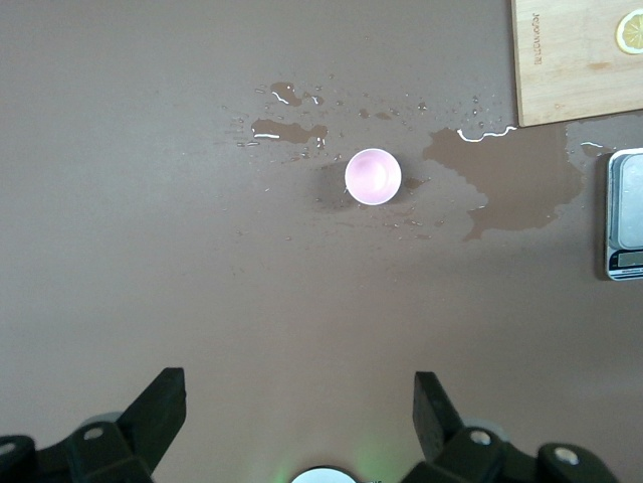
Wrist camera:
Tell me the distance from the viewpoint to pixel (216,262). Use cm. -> 64.9 centimetres
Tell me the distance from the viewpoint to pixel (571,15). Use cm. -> 55.3 centimetres
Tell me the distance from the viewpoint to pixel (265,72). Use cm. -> 59.0 centimetres
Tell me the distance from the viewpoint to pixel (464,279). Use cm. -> 64.3 centimetres
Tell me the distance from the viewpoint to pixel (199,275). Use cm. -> 65.4 centimetres
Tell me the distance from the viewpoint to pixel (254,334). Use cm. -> 67.1 centimetres
